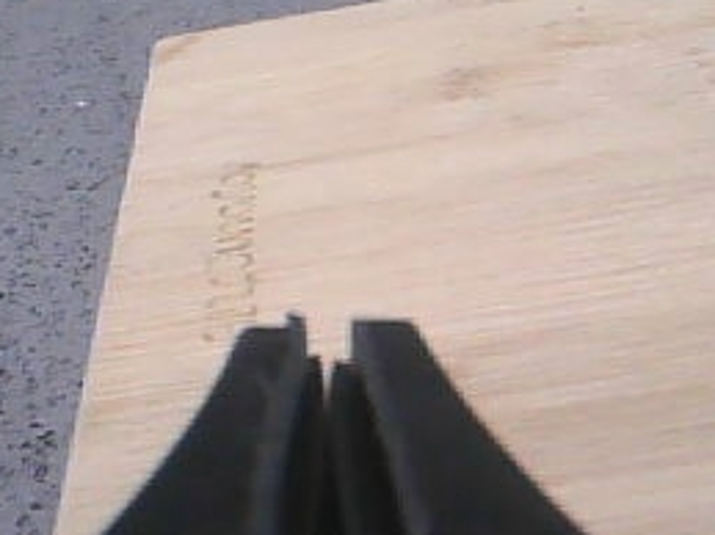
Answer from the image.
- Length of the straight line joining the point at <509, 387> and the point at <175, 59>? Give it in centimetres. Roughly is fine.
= 17
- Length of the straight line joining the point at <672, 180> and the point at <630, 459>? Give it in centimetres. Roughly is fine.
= 8
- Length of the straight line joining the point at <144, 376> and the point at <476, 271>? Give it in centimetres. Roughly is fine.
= 6
